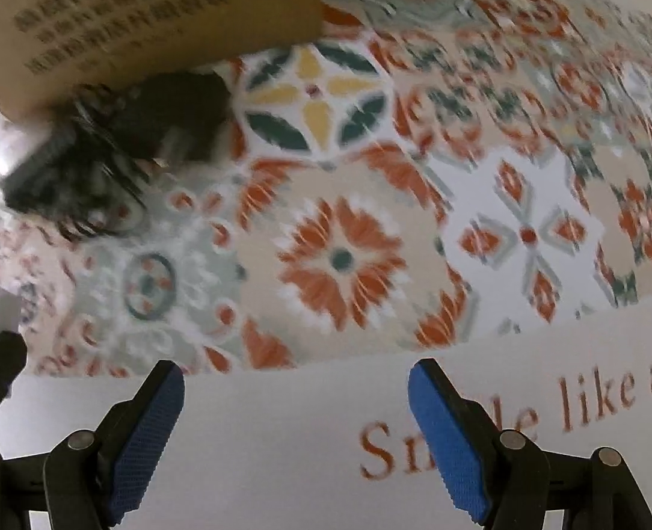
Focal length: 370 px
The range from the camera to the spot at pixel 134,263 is 16.6 cm.
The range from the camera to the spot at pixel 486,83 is 18.8 cm.
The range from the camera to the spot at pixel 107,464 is 6.0 cm.
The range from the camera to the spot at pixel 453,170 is 17.1 cm.
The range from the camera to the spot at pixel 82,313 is 15.9 cm.
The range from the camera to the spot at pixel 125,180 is 17.8 cm.
